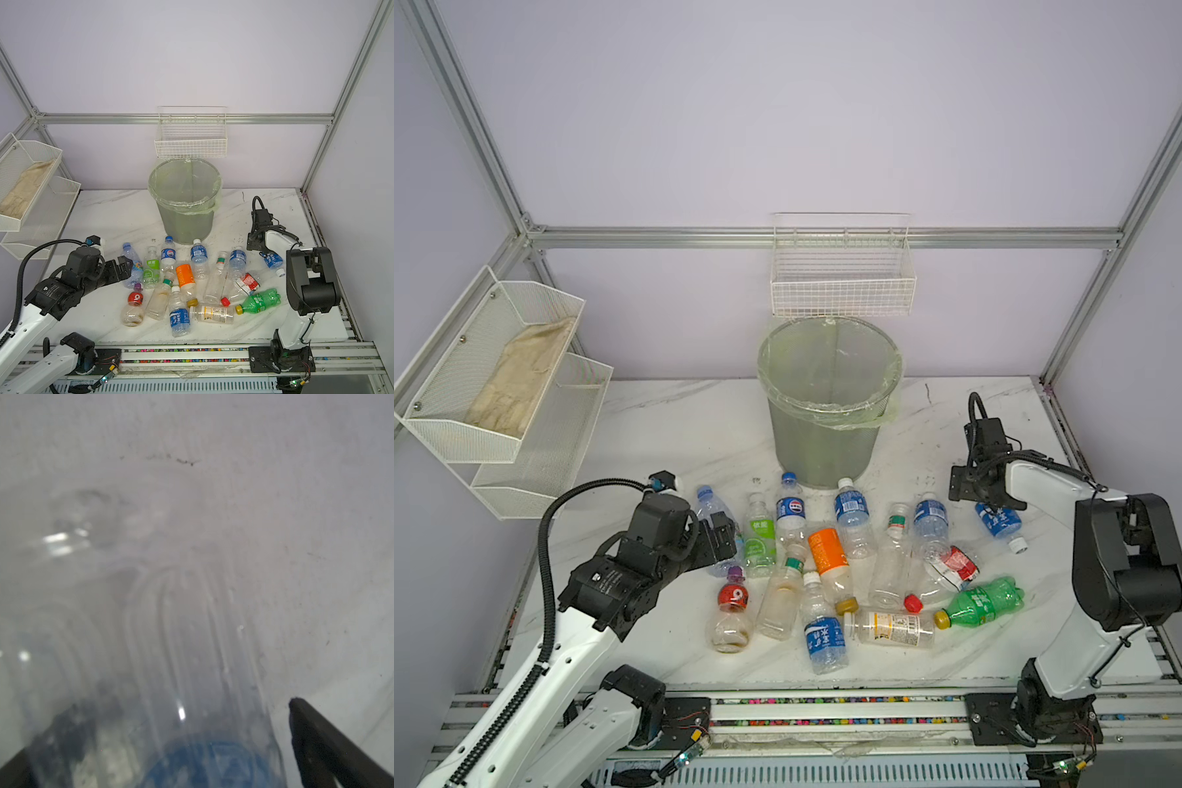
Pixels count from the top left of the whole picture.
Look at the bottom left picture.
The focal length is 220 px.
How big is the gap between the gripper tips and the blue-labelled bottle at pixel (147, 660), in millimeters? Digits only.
26
